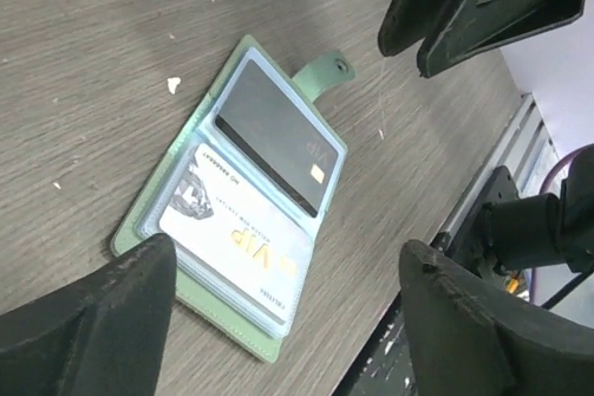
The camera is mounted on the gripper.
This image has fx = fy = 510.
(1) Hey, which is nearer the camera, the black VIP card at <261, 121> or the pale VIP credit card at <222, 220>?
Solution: pale VIP credit card
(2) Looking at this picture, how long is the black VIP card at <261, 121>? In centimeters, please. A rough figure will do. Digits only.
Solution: 8
